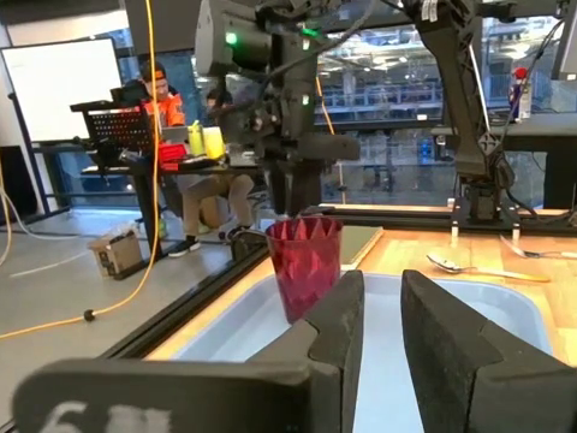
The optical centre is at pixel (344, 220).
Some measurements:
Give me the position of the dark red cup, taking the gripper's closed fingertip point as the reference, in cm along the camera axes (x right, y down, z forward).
[-5.3, 1.5, 32.0]
